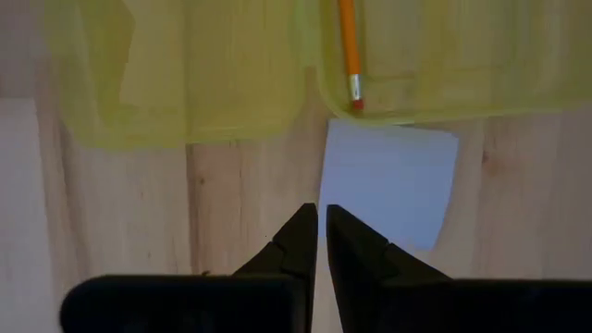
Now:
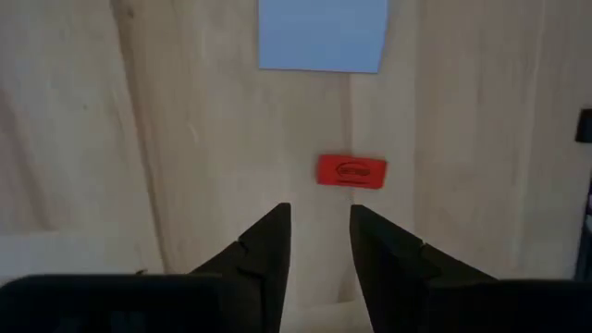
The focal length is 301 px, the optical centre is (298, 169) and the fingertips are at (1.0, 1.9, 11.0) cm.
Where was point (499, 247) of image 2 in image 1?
out of view
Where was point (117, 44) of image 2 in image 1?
[186, 202]
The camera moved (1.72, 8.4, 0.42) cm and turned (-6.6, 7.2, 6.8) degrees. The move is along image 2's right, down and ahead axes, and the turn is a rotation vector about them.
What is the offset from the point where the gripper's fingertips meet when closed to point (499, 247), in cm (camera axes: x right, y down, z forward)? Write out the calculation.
Same point in image 1: out of view, so can't triangulate
Depth by eye ≈ 23.9 cm
Right of the camera ≈ 16.2 cm
Down from the camera ≈ 6.3 cm
From the fingertips = (right, down, depth) - fingertips = (16.2, 6.3, 23.9) - (1.0, 1.9, 11.0) = (15.2, 4.4, 12.9) cm
Between the fingers? no
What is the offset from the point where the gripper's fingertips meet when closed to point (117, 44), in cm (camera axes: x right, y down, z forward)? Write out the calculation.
Same point in image 1: (186, 202)
Lens distortion: small
Corrected for the turn = (186, 202) rotated by (6.6, -7.2, -6.8) degrees = (145, 184)
Parallax in y = 184 - 44 = 140 px
Pixels from centre = 184 - 169 = 15 px
Depth = (focal length × move down - pixels from centre × move ahead) / parallax = (301 × 8.4 - 15 × 0.42) / 140 = (2528.4 - 6.3) / 140 = 2522.1 / 140 = 18.0 cm
Right of the camera ≈ -11.0 cm
Down from the camera ≈ -7.6 cm
From the fingertips = (right, down, depth) - fingertips = (-11.0, -7.6, 18.0) - (1.0, 1.9, 11.0) = (-12.0, -9.5, 7.0) cm
Between the fingers? no
